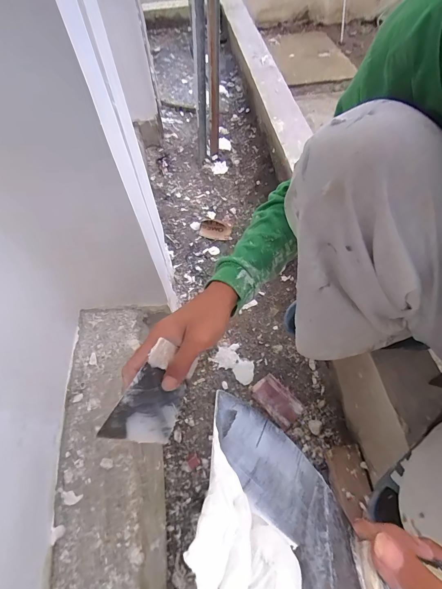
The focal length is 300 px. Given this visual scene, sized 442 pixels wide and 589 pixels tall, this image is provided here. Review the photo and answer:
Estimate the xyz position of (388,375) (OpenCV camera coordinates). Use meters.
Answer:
(0.310, 0.149, 0.561)

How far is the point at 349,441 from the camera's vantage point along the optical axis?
28.18 inches

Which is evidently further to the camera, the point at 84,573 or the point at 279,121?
the point at 279,121

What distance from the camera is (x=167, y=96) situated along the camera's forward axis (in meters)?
1.273

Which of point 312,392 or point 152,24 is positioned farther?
point 152,24

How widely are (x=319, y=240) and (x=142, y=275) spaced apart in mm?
417

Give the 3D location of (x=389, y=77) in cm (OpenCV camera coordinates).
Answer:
(12.9, -16.5, 23.1)

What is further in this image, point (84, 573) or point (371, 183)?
point (84, 573)

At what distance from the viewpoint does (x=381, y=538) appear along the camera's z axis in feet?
0.532

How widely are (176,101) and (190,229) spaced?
65.0 cm

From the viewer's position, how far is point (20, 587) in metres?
0.383

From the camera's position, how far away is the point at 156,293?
654 millimetres

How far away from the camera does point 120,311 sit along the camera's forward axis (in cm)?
68.9

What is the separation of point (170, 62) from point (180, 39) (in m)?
0.335

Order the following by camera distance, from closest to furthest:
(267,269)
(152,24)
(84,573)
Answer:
(267,269) → (84,573) → (152,24)

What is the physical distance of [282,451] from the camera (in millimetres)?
182

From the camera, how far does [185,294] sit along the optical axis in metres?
0.911

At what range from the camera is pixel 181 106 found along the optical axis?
4.182ft

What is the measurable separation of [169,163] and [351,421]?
1.040 meters

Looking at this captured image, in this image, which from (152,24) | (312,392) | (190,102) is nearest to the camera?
(312,392)

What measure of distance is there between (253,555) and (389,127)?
255 millimetres

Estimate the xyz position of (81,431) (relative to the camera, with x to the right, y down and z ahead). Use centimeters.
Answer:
(-25.8, 25.3, 56.2)

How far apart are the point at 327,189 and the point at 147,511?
0.573 meters
